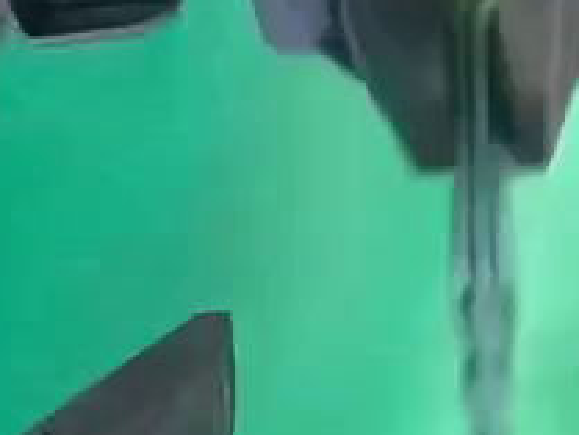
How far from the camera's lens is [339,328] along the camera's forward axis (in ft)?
1.738

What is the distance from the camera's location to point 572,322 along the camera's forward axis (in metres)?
0.530

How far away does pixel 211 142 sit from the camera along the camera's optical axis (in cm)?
61.1

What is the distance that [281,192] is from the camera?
1.928 feet

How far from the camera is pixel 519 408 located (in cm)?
49.9

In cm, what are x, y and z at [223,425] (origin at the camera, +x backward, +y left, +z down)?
(-9.9, 0.7, 2.3)

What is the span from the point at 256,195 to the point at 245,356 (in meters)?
0.115

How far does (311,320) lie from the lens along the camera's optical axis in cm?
53.4

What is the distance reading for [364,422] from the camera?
0.496 metres

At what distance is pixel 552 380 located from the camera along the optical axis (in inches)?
19.99

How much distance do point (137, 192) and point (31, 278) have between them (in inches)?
3.40

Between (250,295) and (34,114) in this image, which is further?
(34,114)

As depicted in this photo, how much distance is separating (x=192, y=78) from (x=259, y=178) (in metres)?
0.103

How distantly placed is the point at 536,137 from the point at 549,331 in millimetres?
447

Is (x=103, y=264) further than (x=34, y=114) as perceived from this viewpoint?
No

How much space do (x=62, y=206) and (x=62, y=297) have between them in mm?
68

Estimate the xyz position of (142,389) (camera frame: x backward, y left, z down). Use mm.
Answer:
(-84, 13, 16)

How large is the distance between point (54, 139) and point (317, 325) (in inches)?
8.92

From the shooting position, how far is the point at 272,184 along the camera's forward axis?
591mm

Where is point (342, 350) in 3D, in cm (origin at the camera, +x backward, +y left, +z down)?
(-52.2, -3.1, 7.7)
